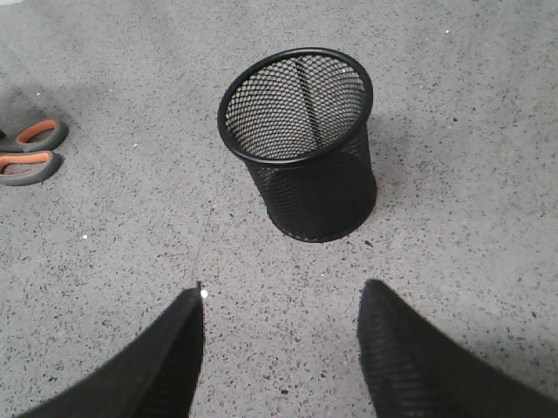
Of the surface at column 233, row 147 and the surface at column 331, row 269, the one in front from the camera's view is the surface at column 233, row 147.
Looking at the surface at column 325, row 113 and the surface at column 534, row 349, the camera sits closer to the surface at column 534, row 349.
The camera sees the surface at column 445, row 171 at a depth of 30.0 cm.
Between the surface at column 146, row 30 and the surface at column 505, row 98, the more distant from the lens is the surface at column 146, row 30.
